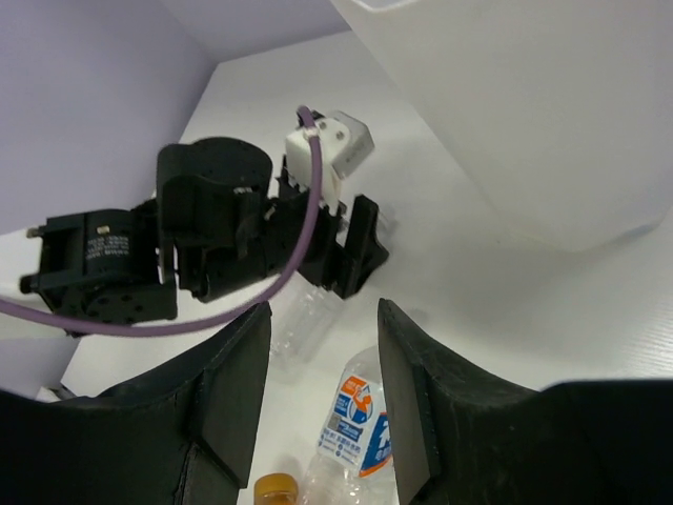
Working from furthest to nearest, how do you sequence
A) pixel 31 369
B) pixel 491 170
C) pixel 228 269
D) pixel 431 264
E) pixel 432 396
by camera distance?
pixel 31 369, pixel 431 264, pixel 228 269, pixel 491 170, pixel 432 396

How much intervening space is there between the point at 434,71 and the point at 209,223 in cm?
15.7

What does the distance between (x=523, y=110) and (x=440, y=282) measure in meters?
0.245

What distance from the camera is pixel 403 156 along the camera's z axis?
0.505 metres

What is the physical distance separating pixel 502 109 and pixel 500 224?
23.0 cm

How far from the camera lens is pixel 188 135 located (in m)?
0.830

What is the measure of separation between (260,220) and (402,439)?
0.662 feet

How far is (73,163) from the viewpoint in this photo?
724 mm

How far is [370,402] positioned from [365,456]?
4.0cm

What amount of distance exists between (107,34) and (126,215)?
0.643 meters

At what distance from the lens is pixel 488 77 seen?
0.173 m

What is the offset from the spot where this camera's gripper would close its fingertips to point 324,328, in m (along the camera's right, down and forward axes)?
(-0.011, 0.062, 0.316)

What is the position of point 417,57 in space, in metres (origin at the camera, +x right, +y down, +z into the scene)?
(0.034, -0.084, 0.176)

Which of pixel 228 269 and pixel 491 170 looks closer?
pixel 491 170

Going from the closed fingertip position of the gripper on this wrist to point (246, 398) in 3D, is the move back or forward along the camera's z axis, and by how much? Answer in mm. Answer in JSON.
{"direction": "back", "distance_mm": 38}

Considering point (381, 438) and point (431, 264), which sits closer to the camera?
point (381, 438)

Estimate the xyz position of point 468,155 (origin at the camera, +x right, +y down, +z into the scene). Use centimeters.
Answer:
(7.8, -6.1, 25.0)

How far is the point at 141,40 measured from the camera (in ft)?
2.558

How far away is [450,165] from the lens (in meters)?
0.462

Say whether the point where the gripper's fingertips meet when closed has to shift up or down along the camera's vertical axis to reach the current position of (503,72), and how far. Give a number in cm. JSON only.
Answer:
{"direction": "up", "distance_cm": 9.3}

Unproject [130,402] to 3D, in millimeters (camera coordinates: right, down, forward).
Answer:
(-31, 22, 62)

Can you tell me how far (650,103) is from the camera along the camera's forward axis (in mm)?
179

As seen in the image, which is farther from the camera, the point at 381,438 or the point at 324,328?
the point at 324,328

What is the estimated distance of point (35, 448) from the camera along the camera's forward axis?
4.0 centimetres

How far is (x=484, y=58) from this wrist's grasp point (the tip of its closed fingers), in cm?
11.6

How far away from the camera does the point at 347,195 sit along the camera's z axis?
52.8 cm

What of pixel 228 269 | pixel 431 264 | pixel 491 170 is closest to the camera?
pixel 491 170
